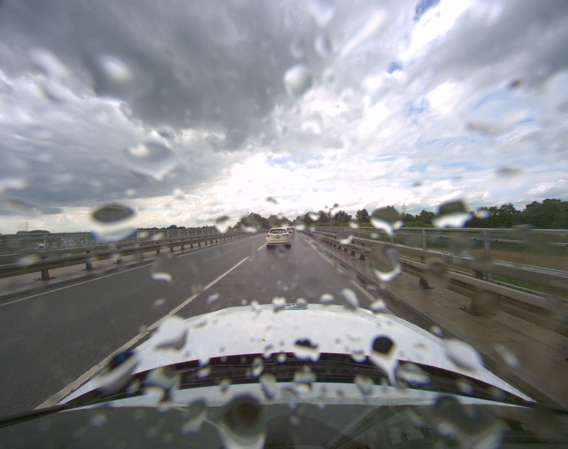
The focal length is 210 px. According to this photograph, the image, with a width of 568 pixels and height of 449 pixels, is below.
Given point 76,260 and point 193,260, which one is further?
point 193,260

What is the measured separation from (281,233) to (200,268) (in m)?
7.31

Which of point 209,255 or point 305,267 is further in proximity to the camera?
point 209,255

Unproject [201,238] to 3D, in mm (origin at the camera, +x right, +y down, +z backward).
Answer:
(-6775, 1157, -16682)

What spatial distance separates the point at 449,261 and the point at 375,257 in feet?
8.92

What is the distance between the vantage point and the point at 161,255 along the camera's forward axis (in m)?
11.2

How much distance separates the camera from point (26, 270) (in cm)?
557

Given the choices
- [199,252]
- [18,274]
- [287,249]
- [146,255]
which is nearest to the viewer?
[18,274]

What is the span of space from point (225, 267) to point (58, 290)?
434cm

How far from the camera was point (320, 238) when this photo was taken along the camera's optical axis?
68.0 ft

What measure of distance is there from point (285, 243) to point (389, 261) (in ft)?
29.7

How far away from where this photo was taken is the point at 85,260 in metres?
7.19

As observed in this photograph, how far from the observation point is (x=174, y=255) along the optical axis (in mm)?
11430

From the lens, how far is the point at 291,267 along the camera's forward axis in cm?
774

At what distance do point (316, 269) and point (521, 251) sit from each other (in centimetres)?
11232

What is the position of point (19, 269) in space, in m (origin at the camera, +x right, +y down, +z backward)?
(-6.95, 1.20, -5.51)

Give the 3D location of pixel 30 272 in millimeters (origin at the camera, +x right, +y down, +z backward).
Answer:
(-6816, 1285, -5633)

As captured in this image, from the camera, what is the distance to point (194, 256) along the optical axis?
10945mm

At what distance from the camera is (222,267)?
8.04 m

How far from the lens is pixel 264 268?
766 cm

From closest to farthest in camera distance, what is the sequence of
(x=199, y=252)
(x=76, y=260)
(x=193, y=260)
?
(x=76, y=260) < (x=193, y=260) < (x=199, y=252)

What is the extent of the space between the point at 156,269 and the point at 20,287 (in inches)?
122

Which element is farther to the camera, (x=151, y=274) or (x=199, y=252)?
(x=199, y=252)
